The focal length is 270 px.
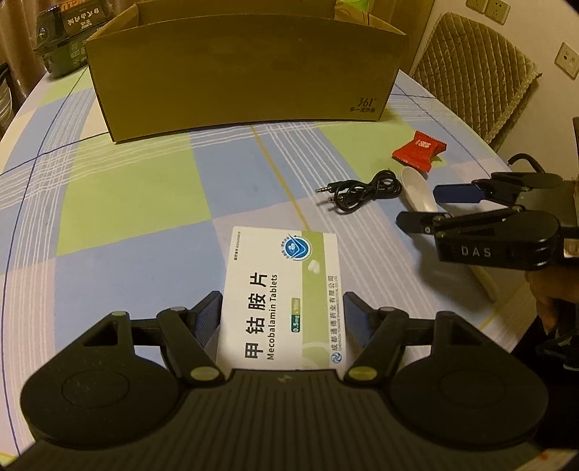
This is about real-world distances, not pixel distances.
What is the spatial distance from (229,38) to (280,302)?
21.7cm

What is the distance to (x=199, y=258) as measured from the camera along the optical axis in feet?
0.605

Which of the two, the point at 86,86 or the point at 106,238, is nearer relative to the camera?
the point at 106,238

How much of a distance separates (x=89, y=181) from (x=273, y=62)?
0.213m

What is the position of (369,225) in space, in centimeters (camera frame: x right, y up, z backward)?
(7.1, 0.5, -21.8)

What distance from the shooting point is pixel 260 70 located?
0.226 m

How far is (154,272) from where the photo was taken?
17.3cm

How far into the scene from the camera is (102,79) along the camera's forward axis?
7.09 inches

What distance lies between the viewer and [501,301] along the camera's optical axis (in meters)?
0.185

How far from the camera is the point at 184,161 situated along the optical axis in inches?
9.42

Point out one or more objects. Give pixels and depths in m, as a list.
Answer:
- bench (126, 188): 0.213 m
- quilted chair (470, 73): 0.595 m
- tablet box (285, 261): 0.145 m
- cardboard container (246, 73): 0.225 m

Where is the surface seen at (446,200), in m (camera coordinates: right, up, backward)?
(0.153, 0.028, -0.220)

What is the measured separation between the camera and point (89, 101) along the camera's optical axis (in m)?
0.294

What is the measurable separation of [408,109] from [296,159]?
9.55 inches

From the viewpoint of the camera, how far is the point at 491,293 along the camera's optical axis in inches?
7.19

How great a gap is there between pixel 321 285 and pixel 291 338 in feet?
0.108

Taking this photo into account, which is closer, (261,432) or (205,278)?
(261,432)

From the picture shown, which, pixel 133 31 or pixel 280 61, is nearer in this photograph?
pixel 133 31
